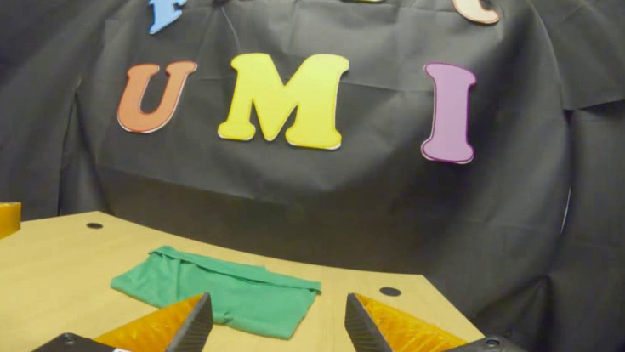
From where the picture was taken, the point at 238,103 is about 30.4 inches away.
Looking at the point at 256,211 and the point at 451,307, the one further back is the point at 256,211.
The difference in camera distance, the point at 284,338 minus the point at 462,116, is -11.4 inches.
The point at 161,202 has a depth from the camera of 30.1 inches.
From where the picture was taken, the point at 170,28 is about 32.2 inches away.
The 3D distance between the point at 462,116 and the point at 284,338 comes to 28.6 inches.
